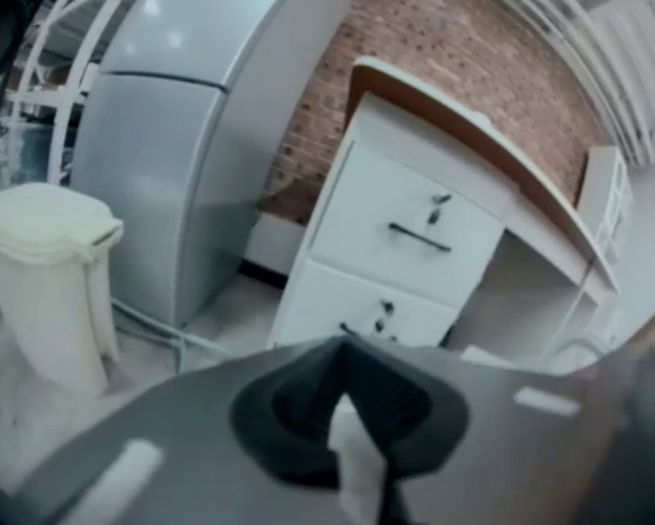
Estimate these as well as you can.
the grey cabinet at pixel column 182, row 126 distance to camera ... 28.8 centimetres
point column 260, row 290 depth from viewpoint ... 92.9 centimetres
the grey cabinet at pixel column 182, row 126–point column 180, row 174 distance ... 9.8 centimetres
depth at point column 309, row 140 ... 80.6 centimetres
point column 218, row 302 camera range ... 73.7 centimetres
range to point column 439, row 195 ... 25.6 centimetres
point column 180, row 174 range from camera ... 32.5 centimetres
